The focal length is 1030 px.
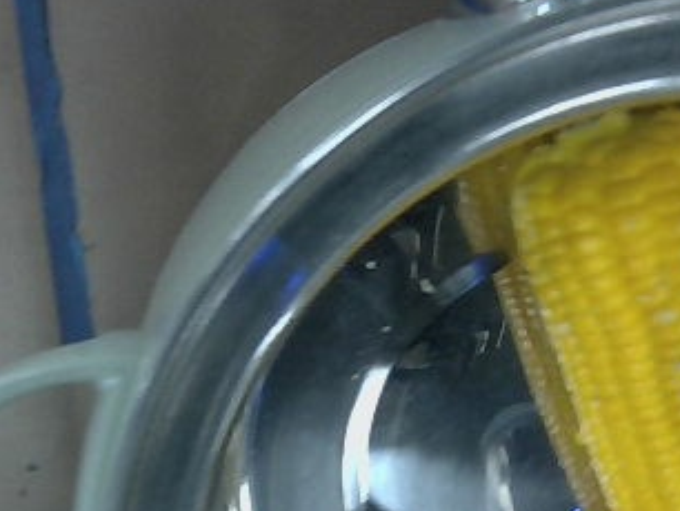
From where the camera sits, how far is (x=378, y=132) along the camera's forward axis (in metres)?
0.18

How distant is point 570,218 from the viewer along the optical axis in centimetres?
22.0

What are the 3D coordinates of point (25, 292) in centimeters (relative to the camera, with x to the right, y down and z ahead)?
(-9.4, 1.1, 31.0)

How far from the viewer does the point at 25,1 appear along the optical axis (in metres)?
0.29

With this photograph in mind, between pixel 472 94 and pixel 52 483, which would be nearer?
pixel 472 94

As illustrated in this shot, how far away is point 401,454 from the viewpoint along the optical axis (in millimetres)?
281

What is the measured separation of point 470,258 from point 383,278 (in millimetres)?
23

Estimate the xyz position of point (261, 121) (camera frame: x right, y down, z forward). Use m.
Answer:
(-0.023, -0.039, 0.304)

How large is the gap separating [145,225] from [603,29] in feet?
0.56

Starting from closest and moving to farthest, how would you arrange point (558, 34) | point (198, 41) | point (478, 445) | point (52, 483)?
point (558, 34), point (478, 445), point (198, 41), point (52, 483)

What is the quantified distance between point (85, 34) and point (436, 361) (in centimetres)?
13.5

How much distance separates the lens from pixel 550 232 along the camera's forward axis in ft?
0.73

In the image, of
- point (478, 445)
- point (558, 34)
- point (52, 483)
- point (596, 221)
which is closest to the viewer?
point (558, 34)

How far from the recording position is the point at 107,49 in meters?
0.30

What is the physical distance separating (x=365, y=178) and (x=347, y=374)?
100 millimetres

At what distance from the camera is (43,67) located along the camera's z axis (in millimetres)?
295

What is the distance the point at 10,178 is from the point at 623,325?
7.16 inches

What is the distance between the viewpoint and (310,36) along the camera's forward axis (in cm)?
30.2

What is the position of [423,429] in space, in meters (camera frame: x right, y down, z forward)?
(0.023, 0.048, 0.280)

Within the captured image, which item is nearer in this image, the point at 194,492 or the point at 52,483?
the point at 194,492

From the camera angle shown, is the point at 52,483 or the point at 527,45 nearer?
the point at 527,45

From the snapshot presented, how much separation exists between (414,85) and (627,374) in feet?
0.29

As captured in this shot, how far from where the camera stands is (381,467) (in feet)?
0.92
